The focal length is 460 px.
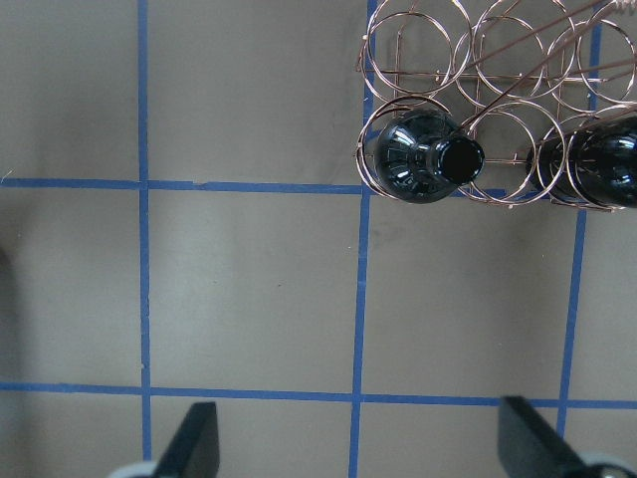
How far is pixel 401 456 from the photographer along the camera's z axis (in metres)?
0.543

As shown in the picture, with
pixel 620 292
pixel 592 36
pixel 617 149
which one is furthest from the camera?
pixel 620 292

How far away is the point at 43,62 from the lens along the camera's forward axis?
0.492 meters

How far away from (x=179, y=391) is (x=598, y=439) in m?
0.495

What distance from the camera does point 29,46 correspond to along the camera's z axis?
1.609 ft

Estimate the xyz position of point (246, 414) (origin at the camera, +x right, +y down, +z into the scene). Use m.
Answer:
(-0.092, 0.210, 0.540)

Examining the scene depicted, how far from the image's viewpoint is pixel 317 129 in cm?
49.8

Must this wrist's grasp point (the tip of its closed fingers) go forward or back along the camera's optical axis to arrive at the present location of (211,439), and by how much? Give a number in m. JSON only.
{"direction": "back", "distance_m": 0.023}

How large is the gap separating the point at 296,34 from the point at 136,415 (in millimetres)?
470

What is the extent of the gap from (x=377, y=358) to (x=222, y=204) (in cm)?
24.8

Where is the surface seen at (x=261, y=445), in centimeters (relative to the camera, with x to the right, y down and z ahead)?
(-7.5, 24.8, 54.4)

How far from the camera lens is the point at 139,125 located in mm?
500

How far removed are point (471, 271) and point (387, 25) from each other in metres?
0.281

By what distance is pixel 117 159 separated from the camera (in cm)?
50.4

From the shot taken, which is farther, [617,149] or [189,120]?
[189,120]

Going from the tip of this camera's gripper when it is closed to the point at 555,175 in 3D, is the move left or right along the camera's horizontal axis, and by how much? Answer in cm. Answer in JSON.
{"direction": "right", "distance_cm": 18.8}

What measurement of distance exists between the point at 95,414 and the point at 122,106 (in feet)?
1.178

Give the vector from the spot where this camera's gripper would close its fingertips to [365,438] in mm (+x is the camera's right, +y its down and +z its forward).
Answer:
(38, 179, 382)

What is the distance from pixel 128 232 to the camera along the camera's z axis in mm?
514

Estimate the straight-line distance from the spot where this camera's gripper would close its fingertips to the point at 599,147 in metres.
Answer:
0.313

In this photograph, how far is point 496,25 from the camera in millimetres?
484

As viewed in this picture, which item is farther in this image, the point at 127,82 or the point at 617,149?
the point at 127,82

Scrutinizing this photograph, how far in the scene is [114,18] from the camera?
1.594 feet

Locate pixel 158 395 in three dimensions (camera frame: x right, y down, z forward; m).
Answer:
(-0.194, 0.187, 0.538)

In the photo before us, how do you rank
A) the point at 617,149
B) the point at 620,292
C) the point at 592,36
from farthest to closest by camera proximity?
the point at 620,292 → the point at 592,36 → the point at 617,149

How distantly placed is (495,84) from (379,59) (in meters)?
0.126

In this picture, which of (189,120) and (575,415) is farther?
(575,415)
